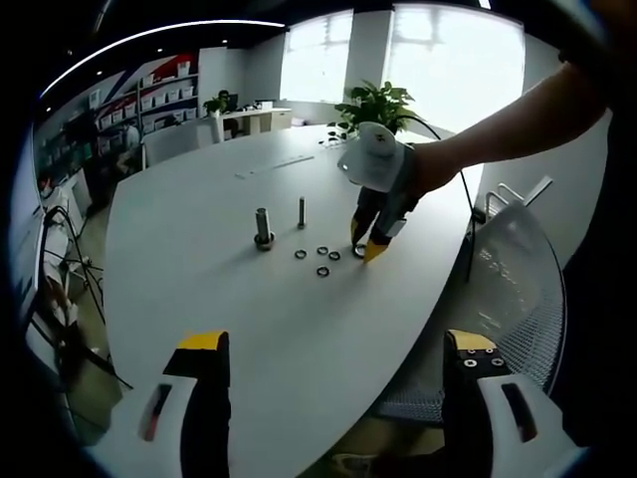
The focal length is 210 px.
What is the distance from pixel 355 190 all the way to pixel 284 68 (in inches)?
167.85

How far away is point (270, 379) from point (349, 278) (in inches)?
7.01

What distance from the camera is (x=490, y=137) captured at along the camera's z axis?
18.9cm

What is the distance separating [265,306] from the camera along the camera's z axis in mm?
252

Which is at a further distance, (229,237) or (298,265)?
(229,237)

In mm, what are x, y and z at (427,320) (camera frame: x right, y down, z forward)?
(132, 103, 253)

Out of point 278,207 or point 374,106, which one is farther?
point 374,106

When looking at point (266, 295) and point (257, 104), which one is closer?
point (266, 295)

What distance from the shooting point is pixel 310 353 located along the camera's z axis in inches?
8.29

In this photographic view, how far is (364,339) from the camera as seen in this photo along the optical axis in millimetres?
230

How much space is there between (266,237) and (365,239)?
174 mm

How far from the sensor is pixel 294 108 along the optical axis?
3371mm

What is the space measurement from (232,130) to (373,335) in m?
3.59

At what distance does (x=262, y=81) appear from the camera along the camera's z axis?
3.37 metres

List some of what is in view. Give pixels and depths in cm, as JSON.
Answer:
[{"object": "washers", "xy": [323, 272], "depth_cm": 30.8}]

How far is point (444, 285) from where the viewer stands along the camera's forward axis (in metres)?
0.30

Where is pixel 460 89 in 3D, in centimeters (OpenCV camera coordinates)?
(162.2, -193.1, 171.8)

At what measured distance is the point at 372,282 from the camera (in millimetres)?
301
